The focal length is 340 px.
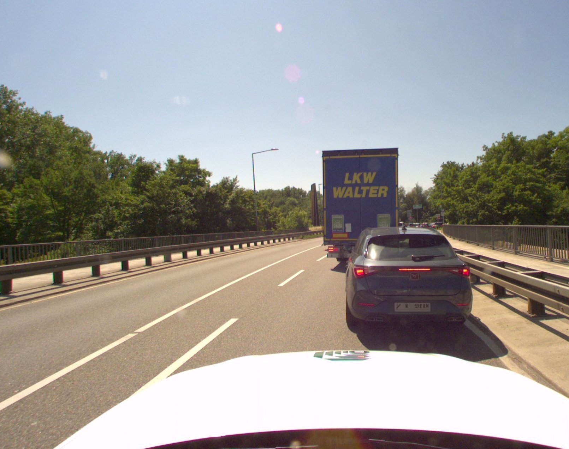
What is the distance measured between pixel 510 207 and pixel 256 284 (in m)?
40.0

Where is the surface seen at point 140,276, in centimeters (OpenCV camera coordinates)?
(-440, 161, 1162)

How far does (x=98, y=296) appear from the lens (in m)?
8.56

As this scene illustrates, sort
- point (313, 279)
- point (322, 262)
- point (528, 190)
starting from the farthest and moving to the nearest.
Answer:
point (528, 190) → point (322, 262) → point (313, 279)

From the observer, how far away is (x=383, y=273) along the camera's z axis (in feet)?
13.7

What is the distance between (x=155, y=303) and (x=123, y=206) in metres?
28.9

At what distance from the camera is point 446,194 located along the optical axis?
4906 cm

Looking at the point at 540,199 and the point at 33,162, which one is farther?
the point at 33,162

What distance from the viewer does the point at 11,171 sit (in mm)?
62250

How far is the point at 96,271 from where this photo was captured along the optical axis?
37.1 feet

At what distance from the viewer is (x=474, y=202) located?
40.6m

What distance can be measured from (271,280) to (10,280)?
5794mm

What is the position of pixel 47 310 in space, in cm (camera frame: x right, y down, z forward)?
(-439, 160, 728)

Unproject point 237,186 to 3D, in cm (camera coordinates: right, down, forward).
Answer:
(-471, -409, 3803)

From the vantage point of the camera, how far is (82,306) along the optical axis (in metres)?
7.42

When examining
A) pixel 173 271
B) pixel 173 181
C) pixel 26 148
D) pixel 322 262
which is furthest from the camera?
pixel 26 148

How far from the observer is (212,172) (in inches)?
1519

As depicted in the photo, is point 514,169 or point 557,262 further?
point 514,169

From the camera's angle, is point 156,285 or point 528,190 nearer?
point 156,285

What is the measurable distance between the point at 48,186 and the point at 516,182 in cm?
5696

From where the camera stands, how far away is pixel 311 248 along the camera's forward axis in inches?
870

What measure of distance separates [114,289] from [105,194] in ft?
126

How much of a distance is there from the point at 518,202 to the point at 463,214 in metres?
7.68
